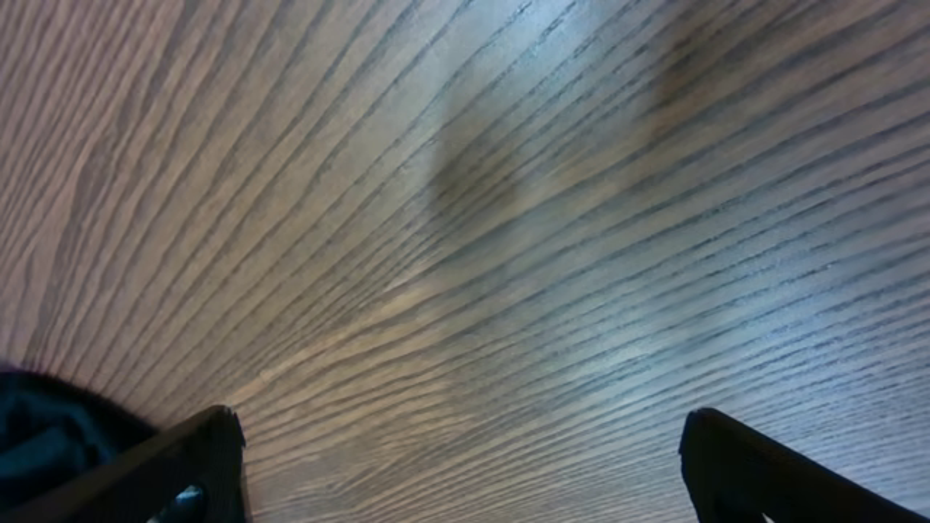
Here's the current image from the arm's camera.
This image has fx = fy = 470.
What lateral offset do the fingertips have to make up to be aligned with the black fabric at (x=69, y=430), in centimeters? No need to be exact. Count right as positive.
-26
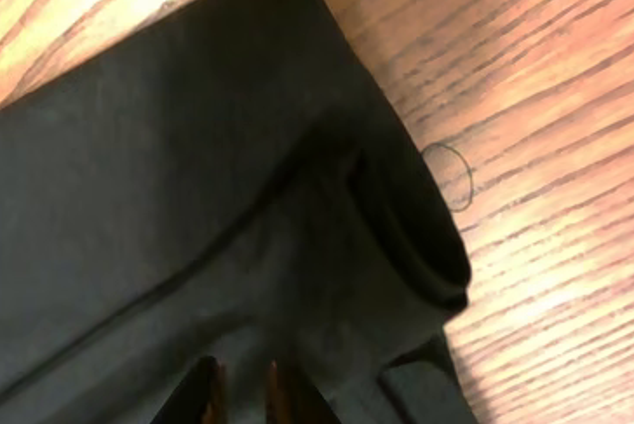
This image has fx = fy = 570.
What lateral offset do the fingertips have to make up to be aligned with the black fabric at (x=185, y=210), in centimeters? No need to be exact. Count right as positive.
-2
